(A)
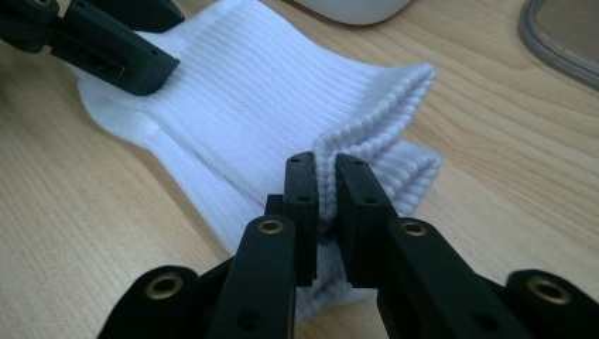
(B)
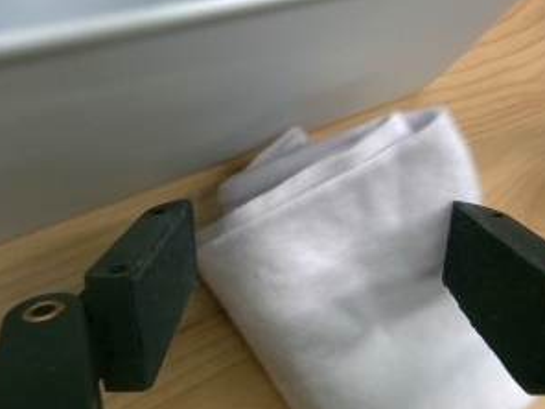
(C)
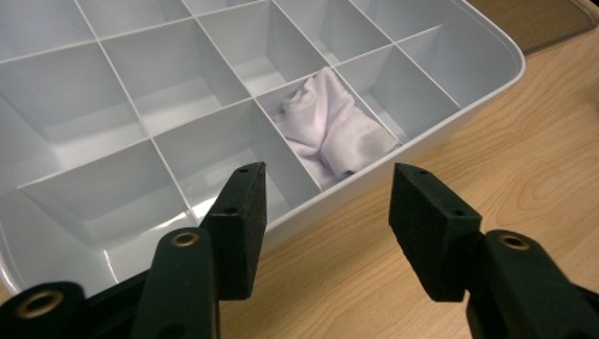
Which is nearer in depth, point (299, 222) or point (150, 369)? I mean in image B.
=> Point (150, 369).
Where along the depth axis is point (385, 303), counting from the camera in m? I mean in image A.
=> 0.072 meters.
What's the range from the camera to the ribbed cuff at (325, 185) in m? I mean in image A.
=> 0.099 meters.
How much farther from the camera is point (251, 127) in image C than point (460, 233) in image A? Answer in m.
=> 0.133 meters.
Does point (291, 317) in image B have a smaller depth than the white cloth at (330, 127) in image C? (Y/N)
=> Y.
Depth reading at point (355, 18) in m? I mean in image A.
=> 0.162 meters.
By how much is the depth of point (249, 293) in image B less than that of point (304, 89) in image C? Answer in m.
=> 0.121 meters.
